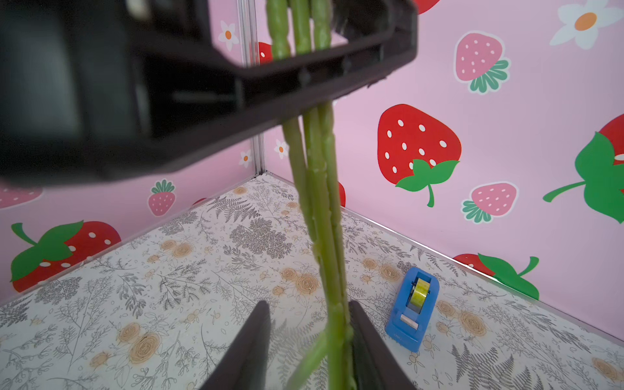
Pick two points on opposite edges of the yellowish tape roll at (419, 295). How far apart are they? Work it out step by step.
Physical size ≈ 4.1 cm
Edges: (415, 305), (425, 281)
Apparent size = sqrt((425 - 415)^2 + (305 - 281)^2) = 26 px
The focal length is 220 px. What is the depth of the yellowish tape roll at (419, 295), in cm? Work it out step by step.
Depth = focal length * physical size / apparent size = 220 * 4.1 / 26 = 34.7 cm
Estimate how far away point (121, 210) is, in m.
0.517
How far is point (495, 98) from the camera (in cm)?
36.9
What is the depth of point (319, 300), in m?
0.398
